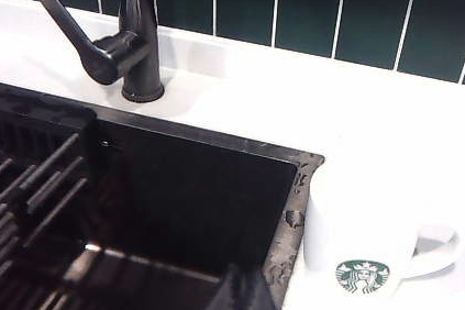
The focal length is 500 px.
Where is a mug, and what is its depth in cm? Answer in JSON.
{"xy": [363, 244], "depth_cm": 34.4}
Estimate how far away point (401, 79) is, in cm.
60.3
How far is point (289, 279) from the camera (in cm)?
40.7
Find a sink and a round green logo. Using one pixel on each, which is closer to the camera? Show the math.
Sink: at (203, 194), depth ≈ 57.0 cm
Round green logo: at (363, 275), depth ≈ 36.2 cm
Comparison: 36.2 < 57.0
Closer to the camera: round green logo
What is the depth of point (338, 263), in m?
0.362
